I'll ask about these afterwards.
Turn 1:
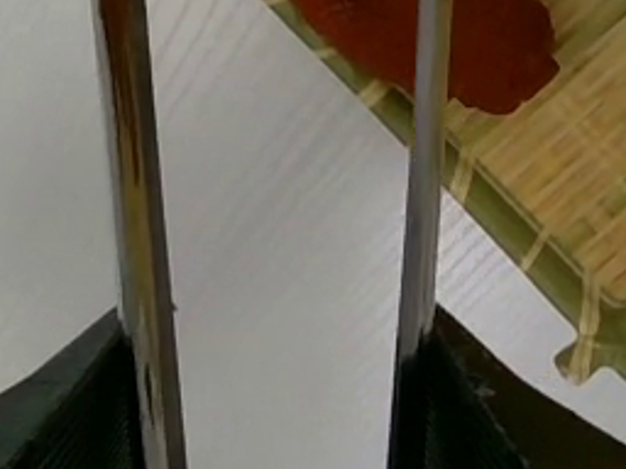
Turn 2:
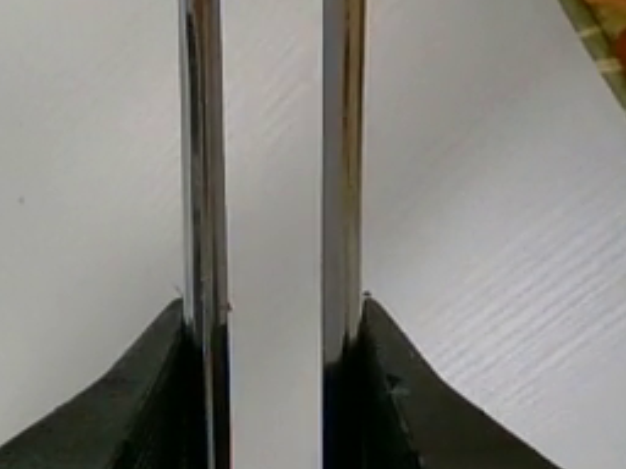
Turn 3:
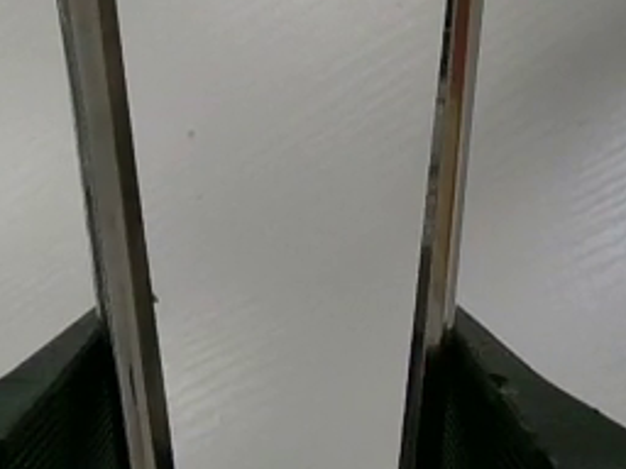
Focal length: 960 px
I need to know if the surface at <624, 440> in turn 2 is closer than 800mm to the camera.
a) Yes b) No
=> a) Yes
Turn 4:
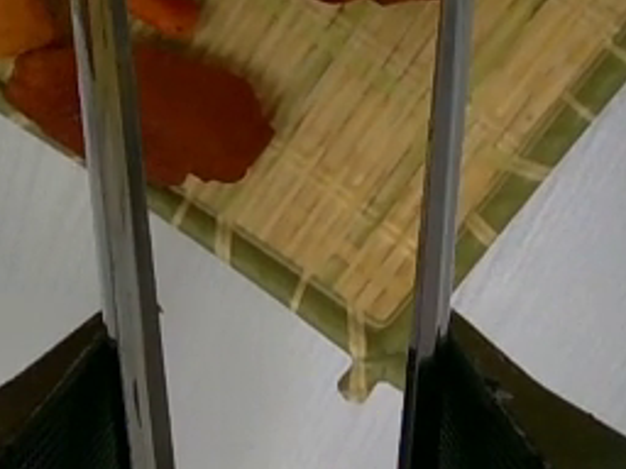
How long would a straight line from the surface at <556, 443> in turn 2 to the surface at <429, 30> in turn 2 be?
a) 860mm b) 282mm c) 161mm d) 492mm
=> c) 161mm
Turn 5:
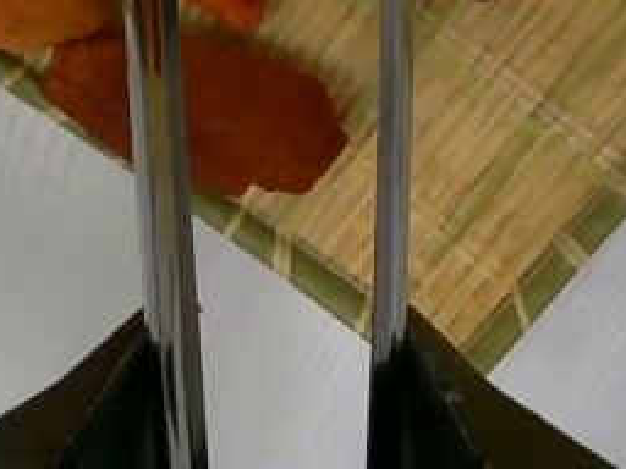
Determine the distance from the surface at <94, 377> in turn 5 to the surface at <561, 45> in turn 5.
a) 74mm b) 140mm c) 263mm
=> b) 140mm
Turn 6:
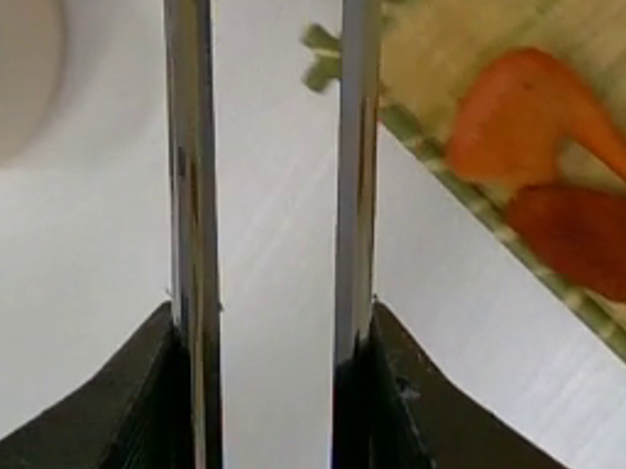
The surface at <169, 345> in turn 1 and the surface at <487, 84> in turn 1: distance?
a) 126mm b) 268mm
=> a) 126mm
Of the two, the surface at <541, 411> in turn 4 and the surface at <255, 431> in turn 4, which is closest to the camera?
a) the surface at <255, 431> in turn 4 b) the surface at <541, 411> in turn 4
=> b) the surface at <541, 411> in turn 4
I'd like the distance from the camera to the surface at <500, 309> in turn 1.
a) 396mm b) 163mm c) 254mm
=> c) 254mm
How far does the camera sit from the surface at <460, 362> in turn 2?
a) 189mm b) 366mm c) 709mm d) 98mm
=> b) 366mm
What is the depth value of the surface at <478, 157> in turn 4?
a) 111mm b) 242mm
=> b) 242mm
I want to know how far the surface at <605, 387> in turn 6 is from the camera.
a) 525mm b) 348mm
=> b) 348mm
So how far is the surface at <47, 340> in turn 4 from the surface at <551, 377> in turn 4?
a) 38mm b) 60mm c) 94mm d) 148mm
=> d) 148mm
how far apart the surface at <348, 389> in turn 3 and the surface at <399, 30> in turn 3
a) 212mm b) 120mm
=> b) 120mm
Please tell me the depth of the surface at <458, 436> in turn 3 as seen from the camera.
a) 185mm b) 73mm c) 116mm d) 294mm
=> c) 116mm
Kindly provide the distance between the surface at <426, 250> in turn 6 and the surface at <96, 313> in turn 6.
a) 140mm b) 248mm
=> a) 140mm
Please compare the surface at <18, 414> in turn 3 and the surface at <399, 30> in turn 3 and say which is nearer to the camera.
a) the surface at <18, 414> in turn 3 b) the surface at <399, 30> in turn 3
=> a) the surface at <18, 414> in turn 3
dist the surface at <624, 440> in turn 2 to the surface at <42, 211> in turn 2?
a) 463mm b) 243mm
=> b) 243mm
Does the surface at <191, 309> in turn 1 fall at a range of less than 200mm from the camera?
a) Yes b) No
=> b) No
